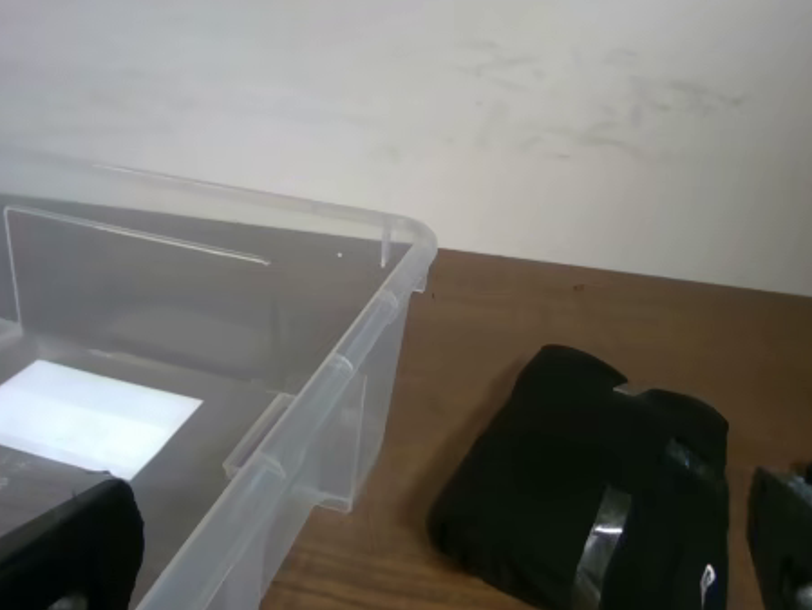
**How long is a straight line from the fingertips to the container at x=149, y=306, in cm?**
~36 centimeters.

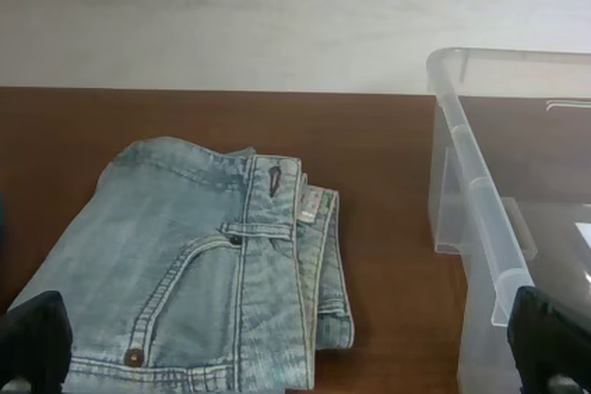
**How long is a straight line from the fingertips to the container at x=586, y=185, in cm?**
~39 centimeters.

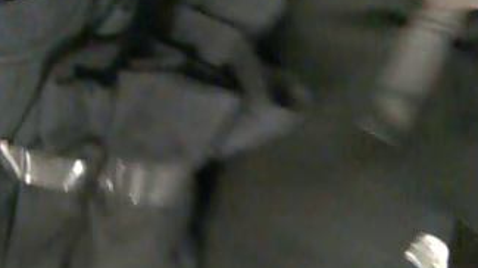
**How long is a straight line from the fingertips to the black garment at x=325, y=201, in cm?**
~9 centimeters.

